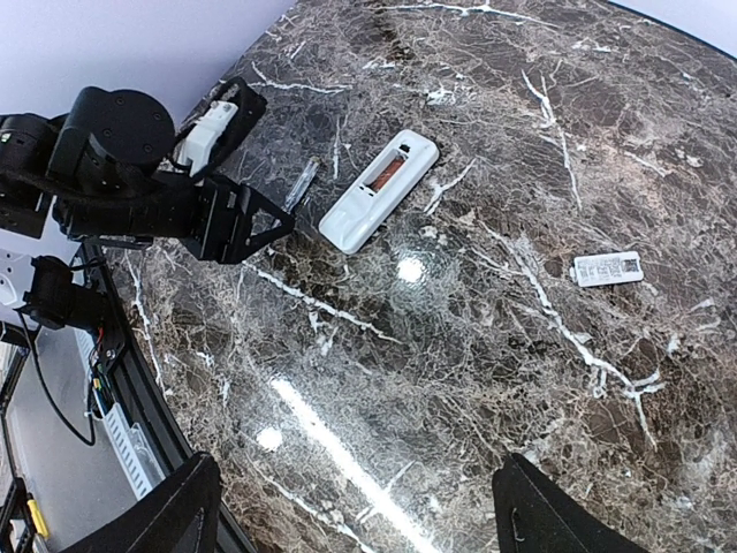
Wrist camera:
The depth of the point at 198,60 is 56.9 centimetres.
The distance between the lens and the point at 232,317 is 40.4 centimetres.
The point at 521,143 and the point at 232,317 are 33.7 centimetres apart.
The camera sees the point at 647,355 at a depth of 23.2 centimetres.
